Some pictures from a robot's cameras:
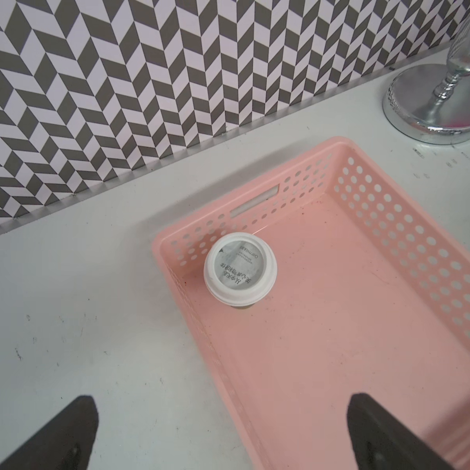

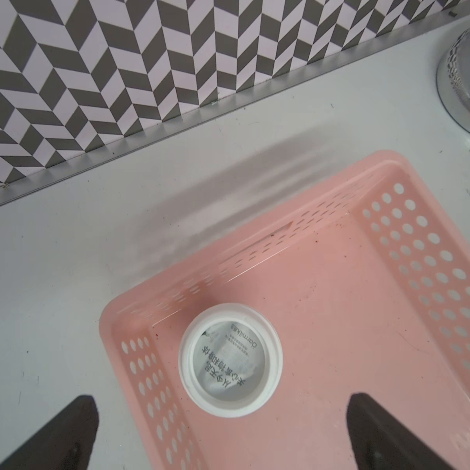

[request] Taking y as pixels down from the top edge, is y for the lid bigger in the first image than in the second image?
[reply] No
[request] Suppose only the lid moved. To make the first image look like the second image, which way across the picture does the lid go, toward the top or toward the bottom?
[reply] Toward the bottom
